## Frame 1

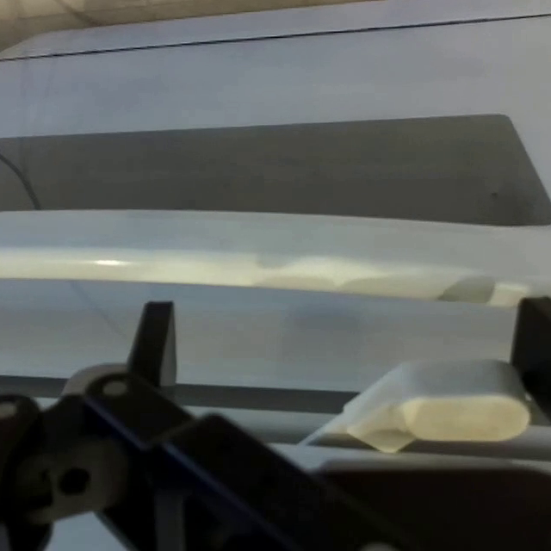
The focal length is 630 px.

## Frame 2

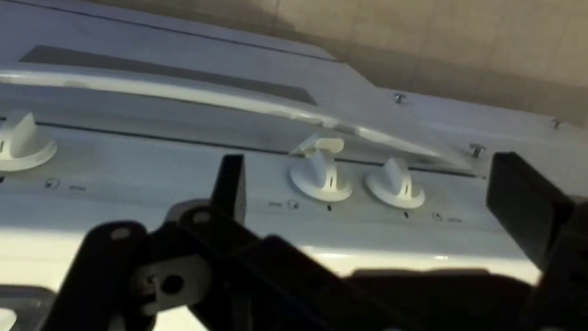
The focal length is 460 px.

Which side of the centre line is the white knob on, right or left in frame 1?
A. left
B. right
B.
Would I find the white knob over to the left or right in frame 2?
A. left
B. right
A.
